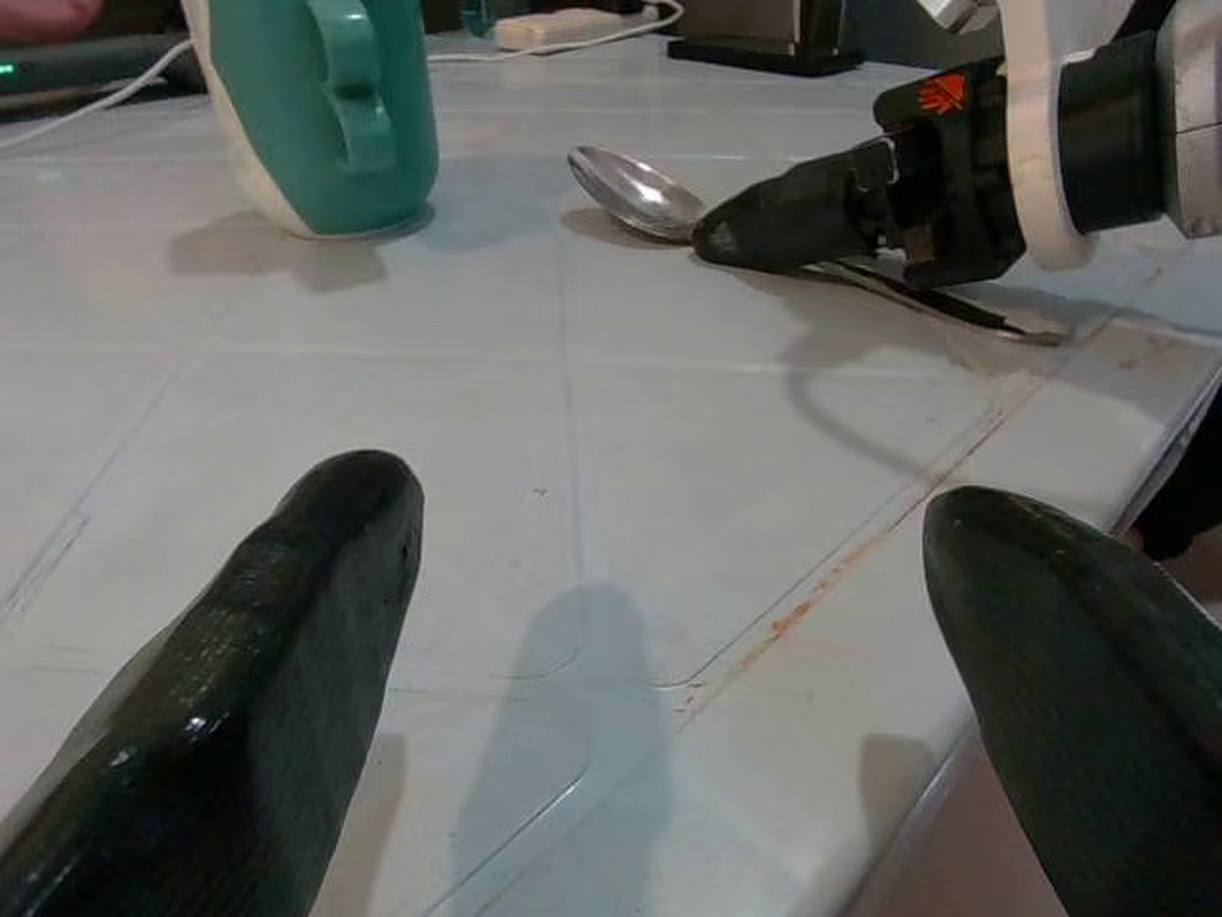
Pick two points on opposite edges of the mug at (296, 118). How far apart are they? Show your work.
Physical size: about 7.1 cm
Edge pixels: (222, 118), (434, 118)
Apparent size = 434 - 222 = 212 px
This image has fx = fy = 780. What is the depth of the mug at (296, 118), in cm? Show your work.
Distance from the camera = focal length * physical size / apparent size = 780 * 7.1 / 212 = 26.1 cm
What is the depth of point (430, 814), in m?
0.114
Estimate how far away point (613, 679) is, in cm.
13.4
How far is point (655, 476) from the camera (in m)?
0.179
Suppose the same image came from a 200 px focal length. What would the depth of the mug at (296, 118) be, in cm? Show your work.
Distance from the camera = focal length * physical size / apparent size = 200 * 7.1 / 212 = 6.7 cm
